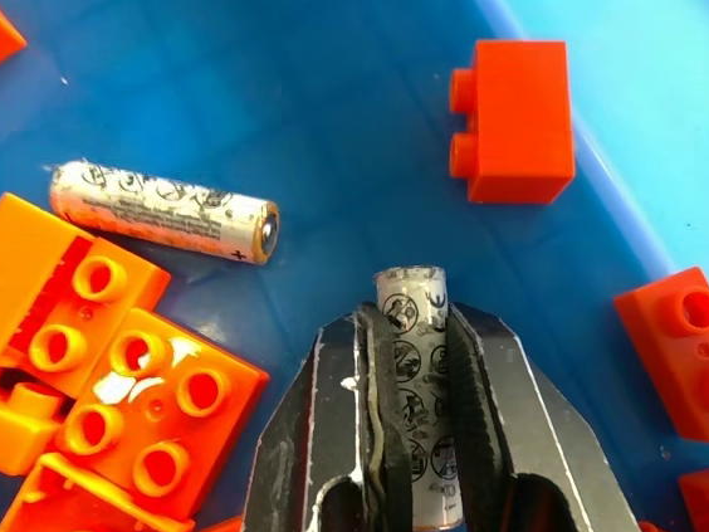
<question>How far off is pixel 42,200 from whoever took this picture? In inches, please. Digits only.</question>
<answer>4.7</answer>
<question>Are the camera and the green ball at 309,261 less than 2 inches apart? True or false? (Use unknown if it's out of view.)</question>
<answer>unknown</answer>
<question>Is there a battery in this image? True or false?</question>
<answer>True.</answer>
<question>What's the depth to pixel 458,101? In inches, please. Digits only.</question>
<answer>4.2</answer>
